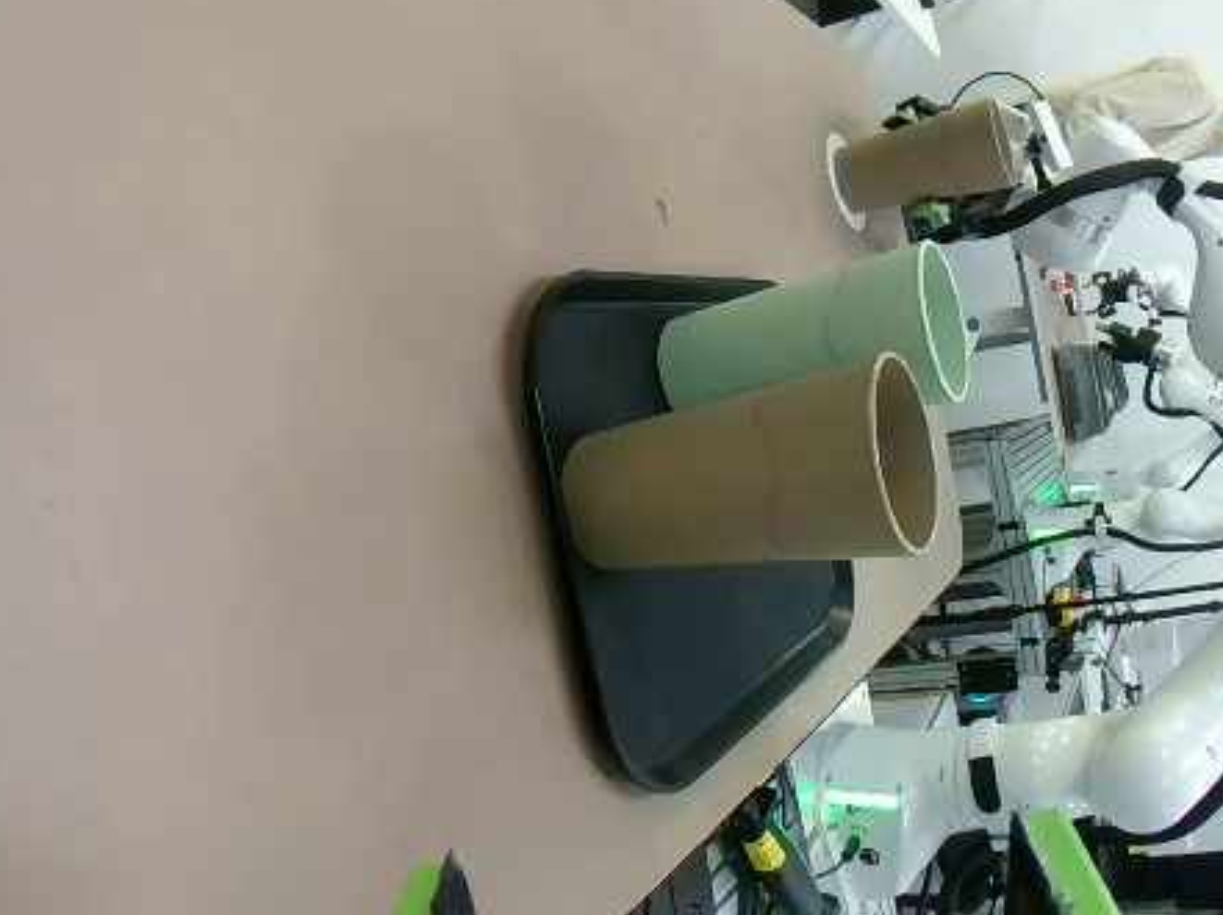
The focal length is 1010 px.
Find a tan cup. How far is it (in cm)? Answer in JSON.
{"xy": [808, 469], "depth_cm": 39.5}
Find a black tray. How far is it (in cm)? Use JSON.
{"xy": [691, 652], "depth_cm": 54.8}
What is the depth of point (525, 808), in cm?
40.7
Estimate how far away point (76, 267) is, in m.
0.247
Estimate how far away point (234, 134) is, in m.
0.305
